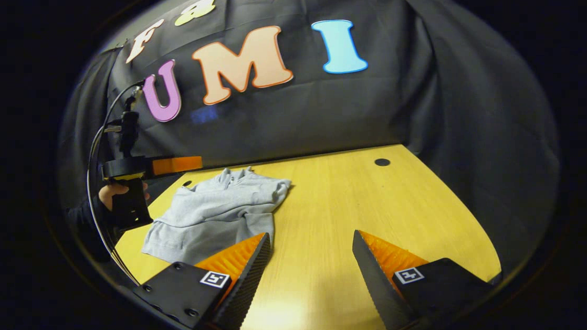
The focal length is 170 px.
> Give the depth of the point at column 400, row 186 relative to the camera.
A: 56.4 cm
B: 39.4 cm
B
> Estimate depth: the point at column 338, row 83.
A: 201.7 cm
B: 55.9 cm
C: 106.2 cm
B
> How far into the scene is the point at column 401, row 149, counting from the camera?
A: 22.7 cm
B: 36.7 cm
C: 59.1 cm
D: 14.1 cm
C
> What's the range from the camera to the point at column 345, row 262?
A: 50.9 cm
B: 12.0 cm
C: 24.7 cm
D: 105.0 cm
C
> how far between the point at column 300, row 191 and the point at column 400, row 186
A: 8.8 cm
B: 30.1 cm
C: 19.9 cm
D: 13.2 cm
B
> between the point at column 410, row 224 and the point at column 300, row 191 which is further from camera
A: the point at column 300, row 191
B: the point at column 410, row 224
A
> What is the distance between the camera and the point at column 357, row 94?
A: 114.2 cm
B: 56.5 cm
C: 28.0 cm
D: 230.7 cm
B
